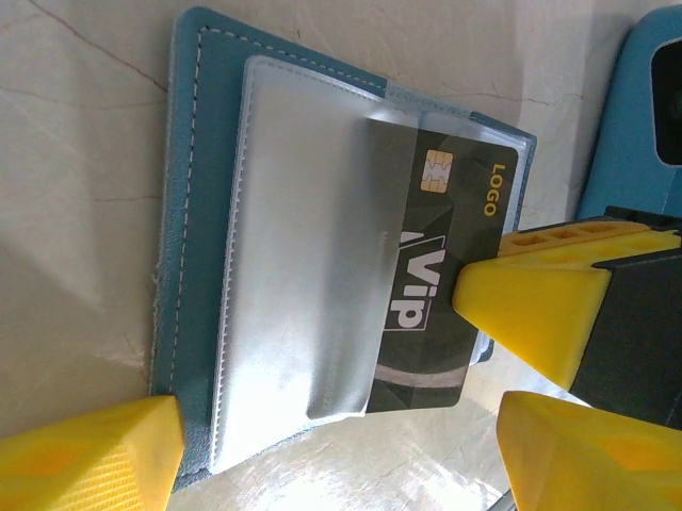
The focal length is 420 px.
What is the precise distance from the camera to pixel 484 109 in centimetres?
15.6

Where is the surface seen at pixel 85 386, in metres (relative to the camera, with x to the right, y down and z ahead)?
(-0.049, 0.025, 0.081)

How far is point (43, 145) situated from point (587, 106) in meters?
0.258

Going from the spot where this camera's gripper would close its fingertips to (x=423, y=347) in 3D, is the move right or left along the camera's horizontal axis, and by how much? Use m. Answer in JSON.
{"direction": "right", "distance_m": 0.027}

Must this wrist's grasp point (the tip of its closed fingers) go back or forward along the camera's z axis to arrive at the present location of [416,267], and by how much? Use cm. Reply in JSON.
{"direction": "forward", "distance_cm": 2.9}

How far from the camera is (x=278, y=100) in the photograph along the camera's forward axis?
84 mm

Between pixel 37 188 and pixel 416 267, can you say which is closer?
pixel 37 188

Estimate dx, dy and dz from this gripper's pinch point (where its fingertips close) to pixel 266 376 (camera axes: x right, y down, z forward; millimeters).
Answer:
(-17, -7, 7)

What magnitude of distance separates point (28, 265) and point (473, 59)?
142 mm

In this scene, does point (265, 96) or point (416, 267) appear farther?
point (416, 267)

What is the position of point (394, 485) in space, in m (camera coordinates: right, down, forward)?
(0.027, 0.104, 0.188)

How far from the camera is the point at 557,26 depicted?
181 millimetres

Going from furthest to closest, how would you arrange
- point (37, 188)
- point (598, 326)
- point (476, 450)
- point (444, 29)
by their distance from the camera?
point (476, 450), point (444, 29), point (598, 326), point (37, 188)

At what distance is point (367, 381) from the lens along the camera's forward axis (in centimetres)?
12.5

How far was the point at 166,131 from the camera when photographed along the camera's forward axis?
7.9cm

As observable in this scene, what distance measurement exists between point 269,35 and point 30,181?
0.166 feet

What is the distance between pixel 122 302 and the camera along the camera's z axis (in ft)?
0.268

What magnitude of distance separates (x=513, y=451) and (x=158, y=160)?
0.092 meters

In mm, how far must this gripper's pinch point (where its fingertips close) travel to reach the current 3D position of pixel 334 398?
26

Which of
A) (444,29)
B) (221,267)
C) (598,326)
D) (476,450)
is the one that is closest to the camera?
(221,267)

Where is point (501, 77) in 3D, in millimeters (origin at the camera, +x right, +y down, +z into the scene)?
(64, -69, 159)

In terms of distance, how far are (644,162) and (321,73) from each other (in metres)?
0.224

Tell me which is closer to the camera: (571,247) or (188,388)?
(188,388)

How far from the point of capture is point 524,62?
16.9 cm

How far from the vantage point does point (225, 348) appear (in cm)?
9.1

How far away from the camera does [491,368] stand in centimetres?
23.3

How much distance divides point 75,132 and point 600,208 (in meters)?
0.271
